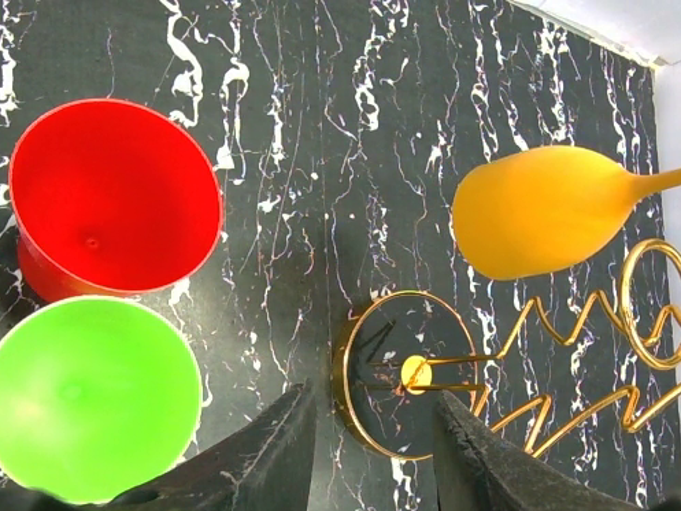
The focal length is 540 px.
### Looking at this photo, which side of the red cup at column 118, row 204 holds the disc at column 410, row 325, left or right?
right

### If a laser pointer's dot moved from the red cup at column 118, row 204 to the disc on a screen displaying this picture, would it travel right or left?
right

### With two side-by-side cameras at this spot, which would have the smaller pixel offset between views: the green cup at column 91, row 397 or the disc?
the disc

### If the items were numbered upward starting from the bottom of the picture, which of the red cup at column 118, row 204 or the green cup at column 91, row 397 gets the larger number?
the red cup

